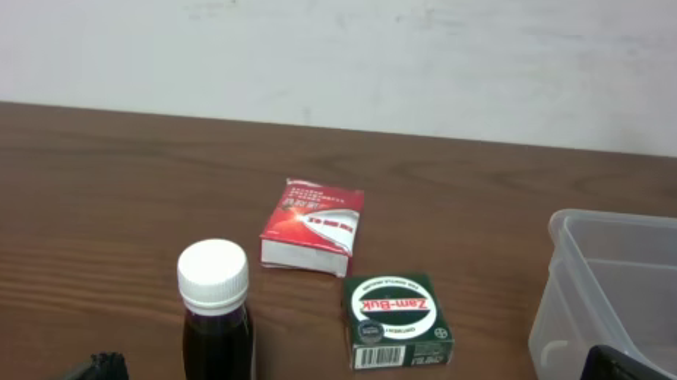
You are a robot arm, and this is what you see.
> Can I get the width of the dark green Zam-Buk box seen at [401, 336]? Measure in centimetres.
6 centimetres wide.
